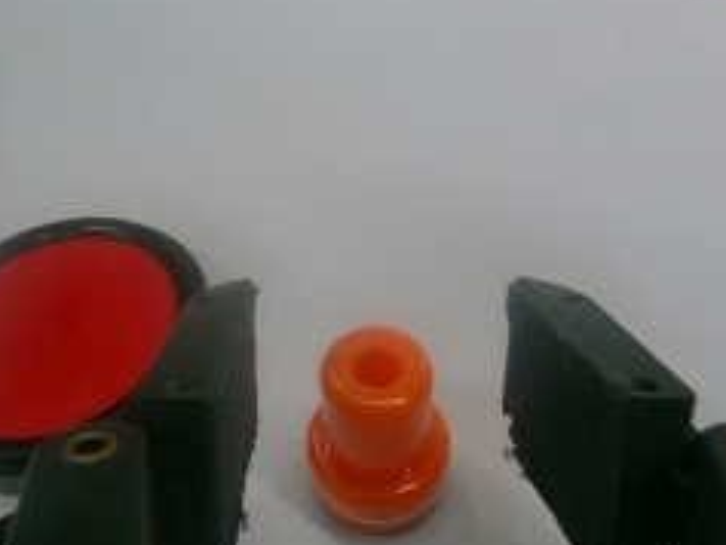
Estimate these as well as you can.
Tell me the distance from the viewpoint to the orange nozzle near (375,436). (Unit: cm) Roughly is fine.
11 centimeters.
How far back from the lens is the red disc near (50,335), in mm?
147 millimeters.
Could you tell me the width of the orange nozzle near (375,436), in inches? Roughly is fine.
1 inch.
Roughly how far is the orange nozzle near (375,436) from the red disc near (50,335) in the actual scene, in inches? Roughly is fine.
3 inches.
